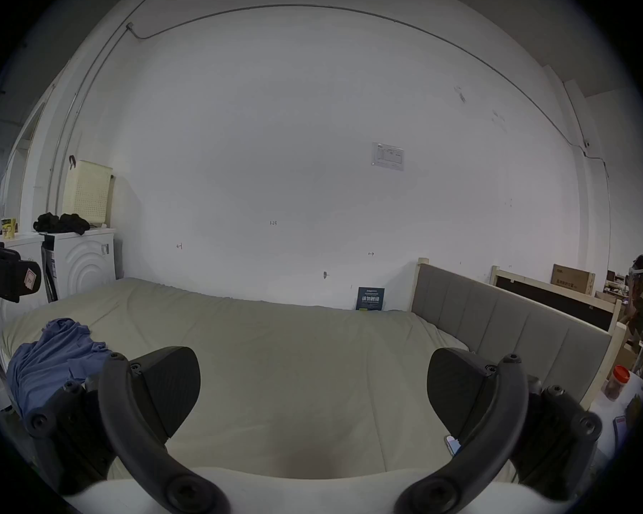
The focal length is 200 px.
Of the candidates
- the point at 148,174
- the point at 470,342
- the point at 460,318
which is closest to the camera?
the point at 470,342

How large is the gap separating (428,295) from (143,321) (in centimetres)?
141.5

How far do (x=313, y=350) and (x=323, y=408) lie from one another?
276 millimetres

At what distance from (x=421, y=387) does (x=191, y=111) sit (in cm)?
199.3

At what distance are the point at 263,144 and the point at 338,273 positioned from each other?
936 millimetres

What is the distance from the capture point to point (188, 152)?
3.503ft

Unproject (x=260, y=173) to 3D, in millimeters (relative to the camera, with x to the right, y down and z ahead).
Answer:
(-366, -510, 1132)

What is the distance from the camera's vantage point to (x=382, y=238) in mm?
1237

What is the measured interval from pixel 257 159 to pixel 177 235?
2.410ft

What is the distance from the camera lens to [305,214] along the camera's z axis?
46.66 inches

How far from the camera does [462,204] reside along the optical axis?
1.244m

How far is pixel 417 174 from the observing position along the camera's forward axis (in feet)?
3.922

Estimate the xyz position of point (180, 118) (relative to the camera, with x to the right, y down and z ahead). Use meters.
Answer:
(-1.029, -1.018, 1.015)

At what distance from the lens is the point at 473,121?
1139mm

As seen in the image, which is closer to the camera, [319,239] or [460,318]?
[460,318]

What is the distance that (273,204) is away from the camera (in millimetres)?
1164

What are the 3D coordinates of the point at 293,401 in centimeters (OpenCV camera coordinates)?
(-7.1, 38.3, 44.6)

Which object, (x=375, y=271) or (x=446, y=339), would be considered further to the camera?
(x=375, y=271)

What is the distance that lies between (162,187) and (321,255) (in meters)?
1.219

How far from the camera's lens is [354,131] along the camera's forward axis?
1.130 metres

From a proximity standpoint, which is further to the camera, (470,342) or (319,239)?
(319,239)

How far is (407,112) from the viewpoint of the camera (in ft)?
3.679

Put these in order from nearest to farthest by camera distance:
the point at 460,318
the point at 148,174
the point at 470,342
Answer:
the point at 470,342, the point at 460,318, the point at 148,174
